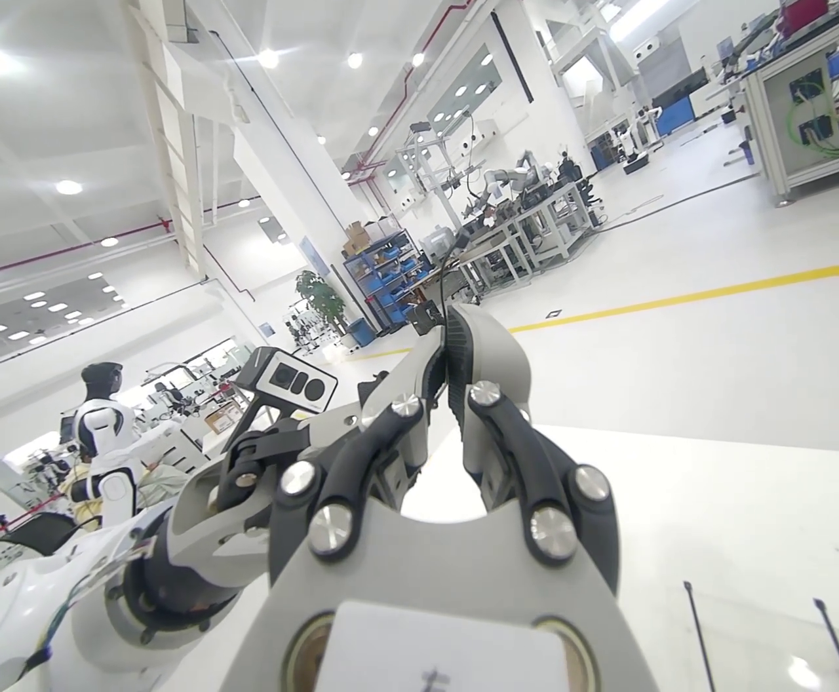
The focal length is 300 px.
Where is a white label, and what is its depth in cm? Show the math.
Location: (445, 647)
Opposite edges: (326, 646), (564, 646)
Apparent span = 564 - 326 = 238 px
Actual span: about 3.5 cm
Distance = focal length * actual span / apparent span = 300 * 3.5 / 238 = 4.4 cm
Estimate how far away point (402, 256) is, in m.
4.929
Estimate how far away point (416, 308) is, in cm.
398.8
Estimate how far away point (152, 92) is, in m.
3.798
